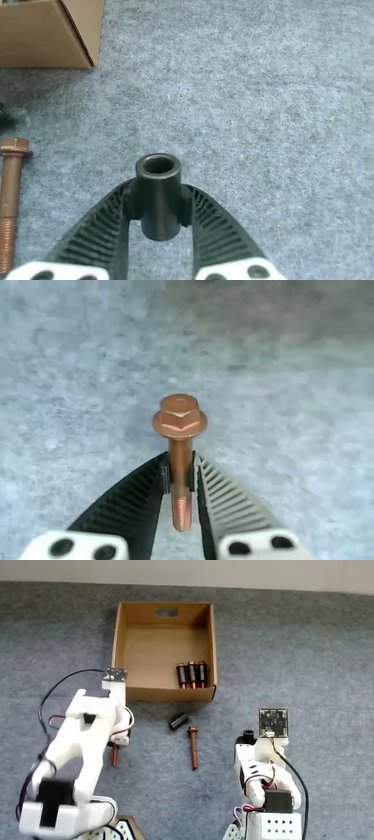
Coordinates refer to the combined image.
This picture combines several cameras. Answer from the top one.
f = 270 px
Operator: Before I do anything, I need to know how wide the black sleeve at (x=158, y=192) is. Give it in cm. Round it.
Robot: About 2cm.
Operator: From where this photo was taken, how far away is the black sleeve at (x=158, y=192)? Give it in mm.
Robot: About 104mm.
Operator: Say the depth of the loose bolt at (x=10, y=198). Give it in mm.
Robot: About 147mm.
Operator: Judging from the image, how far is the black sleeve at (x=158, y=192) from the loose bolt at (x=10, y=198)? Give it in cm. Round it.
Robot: About 10cm.
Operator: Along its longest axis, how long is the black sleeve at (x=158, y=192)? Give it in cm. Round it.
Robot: About 4cm.
